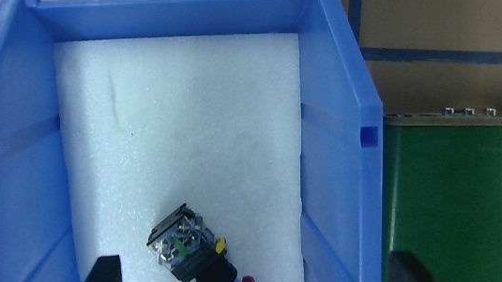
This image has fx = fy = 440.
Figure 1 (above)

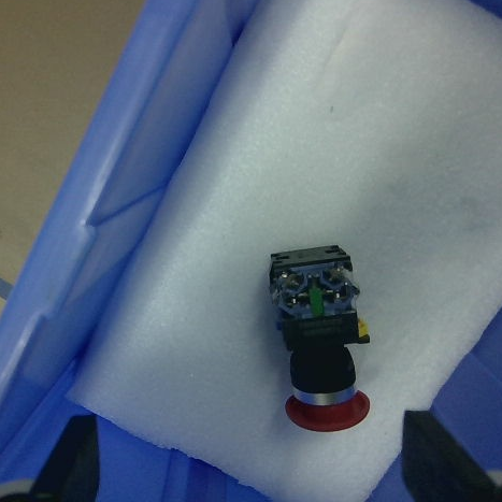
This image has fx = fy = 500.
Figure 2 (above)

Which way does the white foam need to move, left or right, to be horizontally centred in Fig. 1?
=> right
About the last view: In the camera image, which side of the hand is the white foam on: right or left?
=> right
